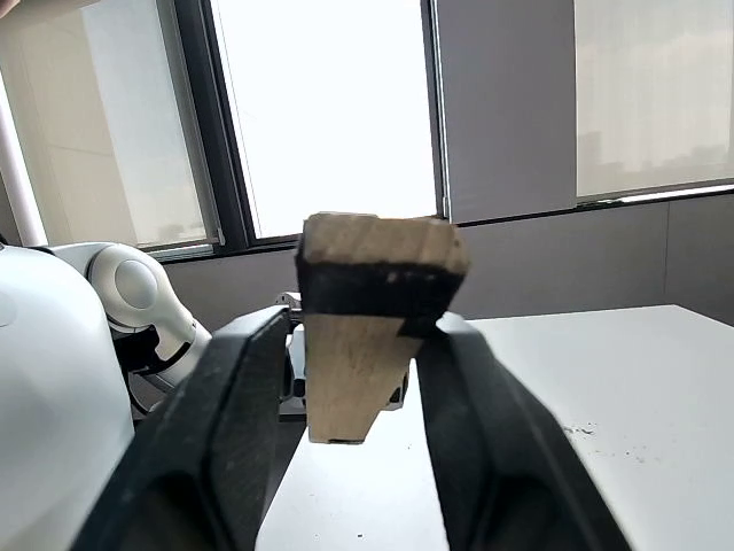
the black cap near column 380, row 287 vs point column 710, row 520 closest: the black cap near column 380, row 287
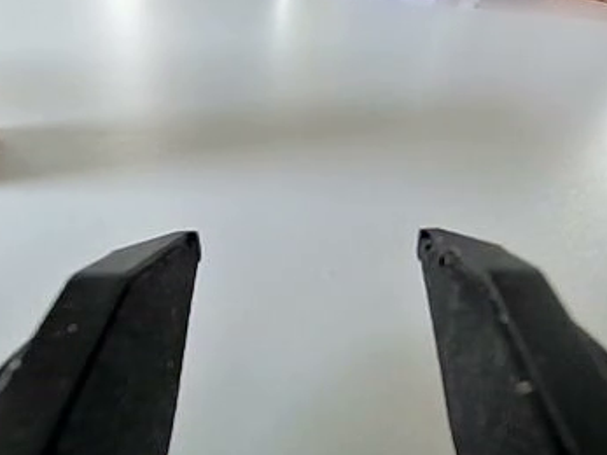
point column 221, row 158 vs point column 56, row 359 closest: point column 56, row 359
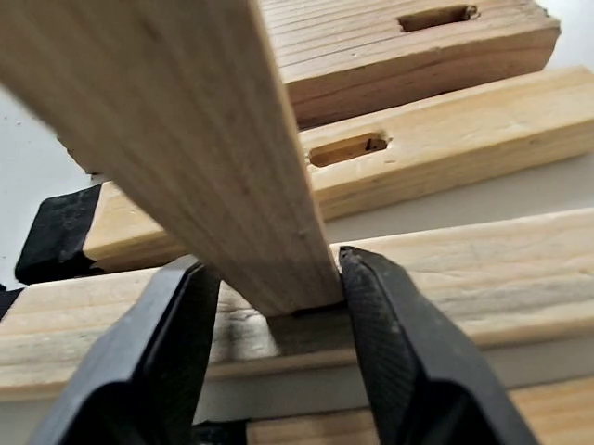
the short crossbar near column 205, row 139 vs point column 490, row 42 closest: the short crossbar near column 205, row 139
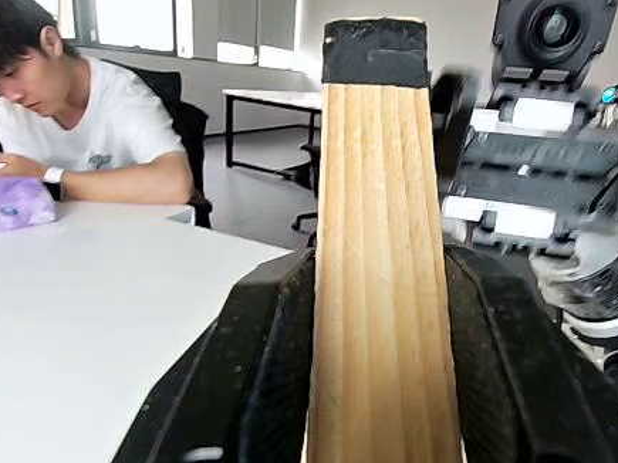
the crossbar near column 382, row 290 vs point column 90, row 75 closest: the crossbar near column 382, row 290
